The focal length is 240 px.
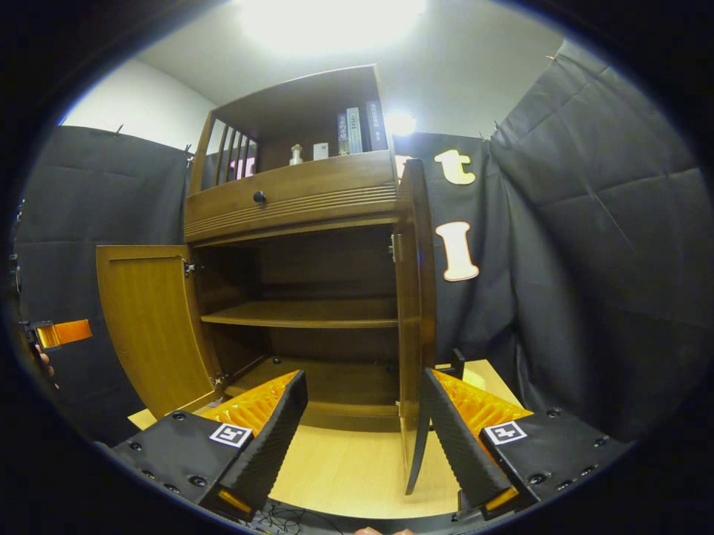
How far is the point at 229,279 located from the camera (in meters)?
0.735

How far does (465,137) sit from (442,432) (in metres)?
1.586

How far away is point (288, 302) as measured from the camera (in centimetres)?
75.5

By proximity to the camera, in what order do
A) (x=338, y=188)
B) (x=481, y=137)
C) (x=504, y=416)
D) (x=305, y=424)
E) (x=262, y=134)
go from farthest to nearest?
1. (x=481, y=137)
2. (x=262, y=134)
3. (x=305, y=424)
4. (x=338, y=188)
5. (x=504, y=416)

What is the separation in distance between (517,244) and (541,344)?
1.791 ft

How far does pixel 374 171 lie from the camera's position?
17.57 inches

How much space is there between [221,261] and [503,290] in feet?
4.006

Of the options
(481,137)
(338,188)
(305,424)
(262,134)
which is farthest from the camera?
(481,137)

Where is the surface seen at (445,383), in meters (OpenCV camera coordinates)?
(0.052, 0.078, 0.120)

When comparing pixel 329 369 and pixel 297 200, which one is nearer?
pixel 297 200

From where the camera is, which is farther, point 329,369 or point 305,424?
point 329,369

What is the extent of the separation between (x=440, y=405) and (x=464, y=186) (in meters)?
1.257

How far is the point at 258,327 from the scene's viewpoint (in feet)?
2.918

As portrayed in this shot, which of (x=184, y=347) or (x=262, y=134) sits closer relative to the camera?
(x=184, y=347)

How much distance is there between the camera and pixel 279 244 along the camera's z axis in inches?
34.35

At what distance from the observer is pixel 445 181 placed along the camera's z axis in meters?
1.130

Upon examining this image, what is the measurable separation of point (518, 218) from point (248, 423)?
1234 mm

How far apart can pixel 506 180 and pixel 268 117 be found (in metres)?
1.173

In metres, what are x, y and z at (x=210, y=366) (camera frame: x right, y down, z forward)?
(-0.461, 0.346, 0.579)

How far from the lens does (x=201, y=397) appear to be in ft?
1.651

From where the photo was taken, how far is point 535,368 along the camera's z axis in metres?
0.793

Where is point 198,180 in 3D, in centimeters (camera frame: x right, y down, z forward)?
(-50.4, -31.3, 58.5)

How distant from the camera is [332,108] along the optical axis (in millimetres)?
687
